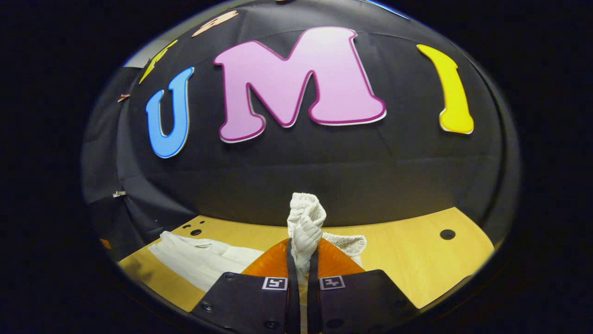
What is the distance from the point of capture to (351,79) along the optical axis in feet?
0.870

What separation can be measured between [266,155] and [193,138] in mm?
283

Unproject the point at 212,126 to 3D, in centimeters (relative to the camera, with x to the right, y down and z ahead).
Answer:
(-25.7, -15.2, 37.8)

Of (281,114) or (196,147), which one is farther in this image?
(196,147)

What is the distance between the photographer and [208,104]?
0.348 m

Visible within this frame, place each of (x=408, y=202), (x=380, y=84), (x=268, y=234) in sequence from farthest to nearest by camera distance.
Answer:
(x=268, y=234), (x=408, y=202), (x=380, y=84)

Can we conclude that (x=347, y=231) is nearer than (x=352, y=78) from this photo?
No

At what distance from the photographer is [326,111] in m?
0.314

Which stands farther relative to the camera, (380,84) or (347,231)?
(347,231)

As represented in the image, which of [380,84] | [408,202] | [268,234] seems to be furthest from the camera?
[268,234]

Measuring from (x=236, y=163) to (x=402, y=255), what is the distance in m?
0.574

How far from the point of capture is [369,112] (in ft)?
0.967

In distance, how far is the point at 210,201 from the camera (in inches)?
20.70

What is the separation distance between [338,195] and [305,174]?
12.5 centimetres

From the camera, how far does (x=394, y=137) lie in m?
0.305

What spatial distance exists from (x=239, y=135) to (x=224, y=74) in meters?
0.220

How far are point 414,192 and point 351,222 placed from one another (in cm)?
25.1

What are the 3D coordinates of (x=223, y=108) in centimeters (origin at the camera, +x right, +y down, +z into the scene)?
(-21.0, -20.0, 34.7)

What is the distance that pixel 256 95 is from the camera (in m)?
0.319

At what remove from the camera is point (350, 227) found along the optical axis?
46.8 centimetres

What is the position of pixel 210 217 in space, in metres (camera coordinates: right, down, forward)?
(-0.428, 0.259, 0.606)

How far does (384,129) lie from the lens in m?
0.304

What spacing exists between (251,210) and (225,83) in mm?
482
